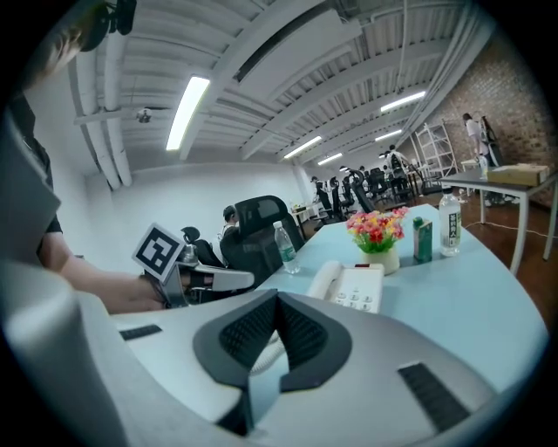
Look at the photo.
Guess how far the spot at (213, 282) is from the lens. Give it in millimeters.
173 mm
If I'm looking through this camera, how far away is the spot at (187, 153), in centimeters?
213.9 cm
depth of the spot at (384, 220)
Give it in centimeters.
27.5 cm
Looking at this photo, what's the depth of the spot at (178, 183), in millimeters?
2201 mm
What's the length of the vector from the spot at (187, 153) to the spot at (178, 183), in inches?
25.2 in
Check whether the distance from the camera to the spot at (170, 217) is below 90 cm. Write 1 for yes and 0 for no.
0
